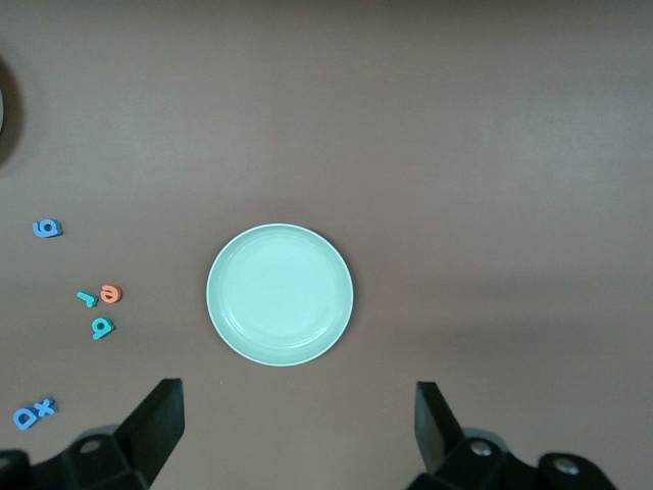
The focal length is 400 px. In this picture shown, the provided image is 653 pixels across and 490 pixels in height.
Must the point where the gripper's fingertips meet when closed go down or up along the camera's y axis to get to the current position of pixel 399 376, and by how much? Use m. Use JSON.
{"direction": "down", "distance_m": 0.129}

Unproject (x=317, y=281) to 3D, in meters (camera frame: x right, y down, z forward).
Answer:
(-0.016, 0.048, 0.552)

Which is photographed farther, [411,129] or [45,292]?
[45,292]

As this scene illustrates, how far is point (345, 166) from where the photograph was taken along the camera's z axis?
53.8cm

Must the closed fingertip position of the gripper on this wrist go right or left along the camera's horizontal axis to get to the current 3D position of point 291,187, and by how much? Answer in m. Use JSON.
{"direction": "left", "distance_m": 0.041}

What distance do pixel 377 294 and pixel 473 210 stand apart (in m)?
0.177

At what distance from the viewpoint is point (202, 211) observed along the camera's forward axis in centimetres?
54.9

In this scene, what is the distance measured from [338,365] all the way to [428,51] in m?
0.450

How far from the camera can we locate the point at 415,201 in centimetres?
54.3

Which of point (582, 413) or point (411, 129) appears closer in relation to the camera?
point (411, 129)

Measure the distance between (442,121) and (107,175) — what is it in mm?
465

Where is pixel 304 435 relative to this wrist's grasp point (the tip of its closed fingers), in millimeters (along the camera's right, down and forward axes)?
(-26, 223, 424)

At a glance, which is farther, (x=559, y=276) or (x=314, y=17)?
(x=559, y=276)

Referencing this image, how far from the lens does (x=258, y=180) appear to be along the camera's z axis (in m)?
0.542

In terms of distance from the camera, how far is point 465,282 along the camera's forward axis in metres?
0.556

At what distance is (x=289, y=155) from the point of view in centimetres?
53.8

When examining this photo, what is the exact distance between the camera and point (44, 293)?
22.30 inches

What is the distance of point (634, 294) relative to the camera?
0.555 m

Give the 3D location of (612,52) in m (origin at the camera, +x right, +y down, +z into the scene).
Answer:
(0.374, -0.256, 0.516)

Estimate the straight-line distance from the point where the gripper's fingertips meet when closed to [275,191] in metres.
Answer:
0.408

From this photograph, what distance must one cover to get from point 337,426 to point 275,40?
55.1 centimetres

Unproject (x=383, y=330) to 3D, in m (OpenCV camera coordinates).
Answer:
(0.077, 0.120, 0.566)

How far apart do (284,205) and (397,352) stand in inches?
10.43

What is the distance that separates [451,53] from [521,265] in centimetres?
30.5

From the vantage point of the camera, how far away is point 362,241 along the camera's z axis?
551 mm
